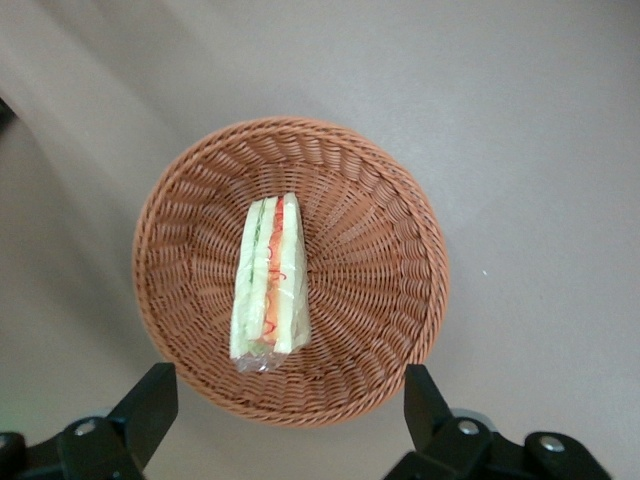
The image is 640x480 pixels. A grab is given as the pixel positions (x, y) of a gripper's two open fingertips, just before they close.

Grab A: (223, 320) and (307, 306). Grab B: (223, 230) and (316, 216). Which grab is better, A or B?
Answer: A

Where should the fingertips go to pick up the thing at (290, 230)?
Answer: [[222, 301], [308, 295]]

